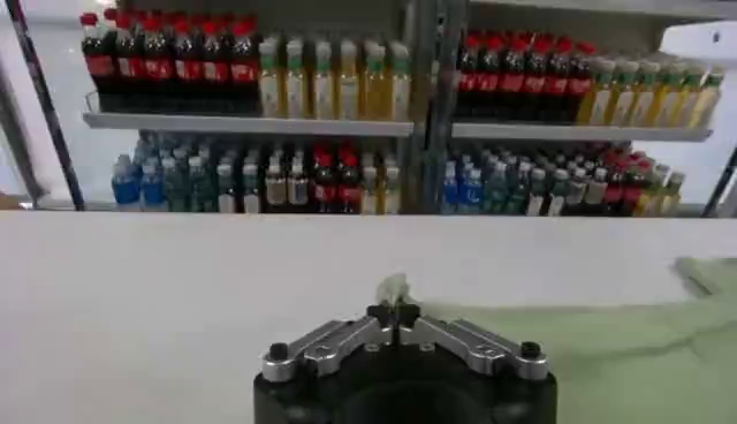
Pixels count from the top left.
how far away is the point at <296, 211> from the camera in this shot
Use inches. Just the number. 47.0
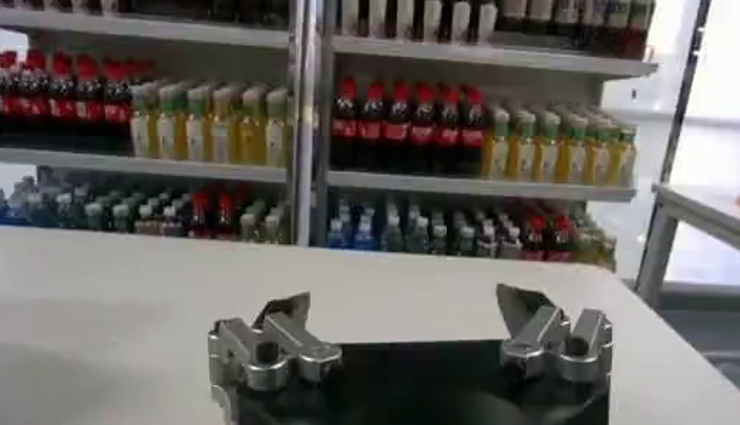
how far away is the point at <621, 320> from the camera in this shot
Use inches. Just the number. 19.4
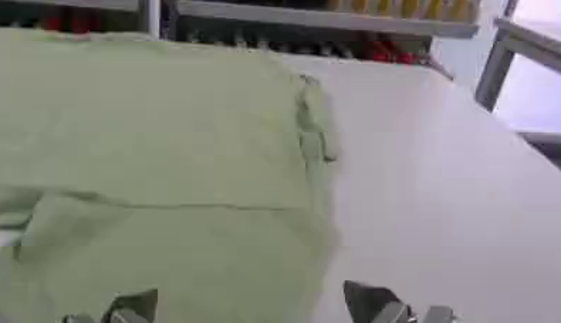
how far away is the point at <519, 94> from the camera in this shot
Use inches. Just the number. 92.1
